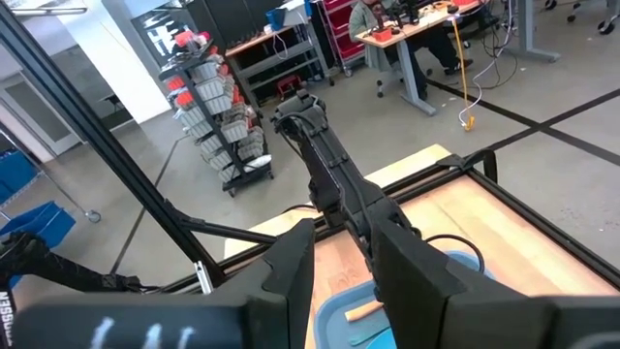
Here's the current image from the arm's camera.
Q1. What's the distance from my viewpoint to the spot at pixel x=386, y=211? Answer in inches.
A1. approx. 17.3 in

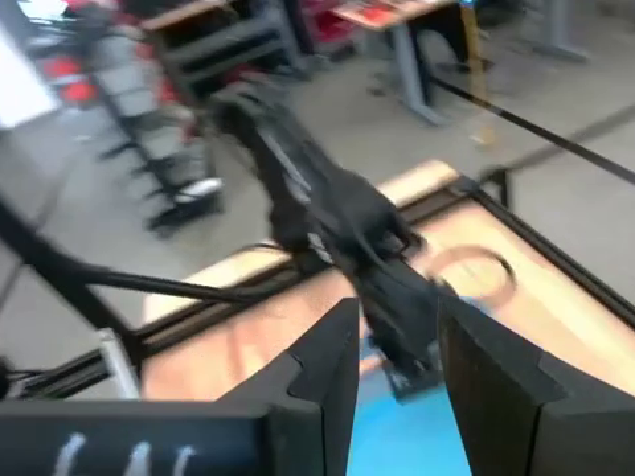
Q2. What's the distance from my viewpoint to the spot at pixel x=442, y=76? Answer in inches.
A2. approx. 136.6 in

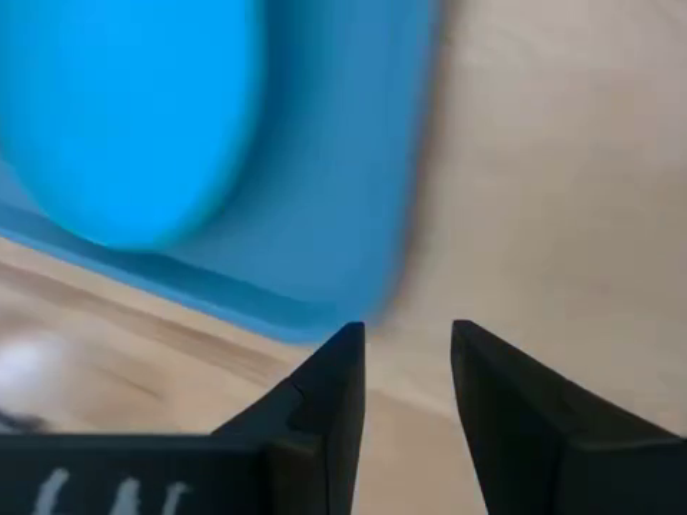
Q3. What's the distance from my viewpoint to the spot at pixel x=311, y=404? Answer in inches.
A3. approx. 2.6 in

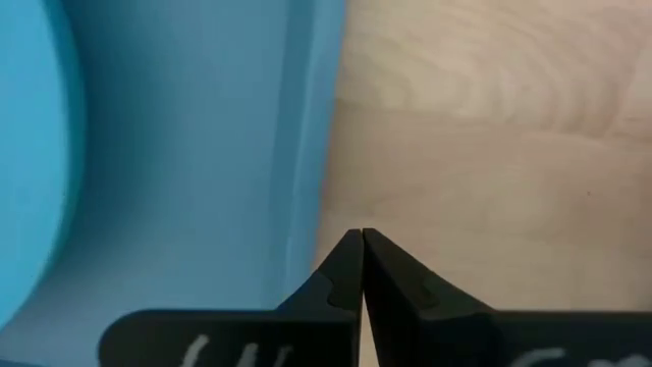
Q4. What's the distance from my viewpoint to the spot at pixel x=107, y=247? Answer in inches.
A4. approx. 5.9 in

